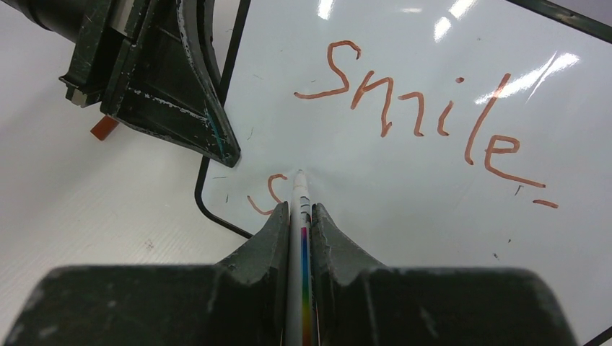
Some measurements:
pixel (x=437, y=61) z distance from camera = 16.4 cm
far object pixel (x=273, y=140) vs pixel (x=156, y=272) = pixel (x=273, y=140)
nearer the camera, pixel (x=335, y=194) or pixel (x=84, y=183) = pixel (x=335, y=194)
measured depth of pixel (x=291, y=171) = 21.5 cm
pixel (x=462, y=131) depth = 17.5 cm
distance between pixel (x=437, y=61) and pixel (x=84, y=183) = 28.3 cm
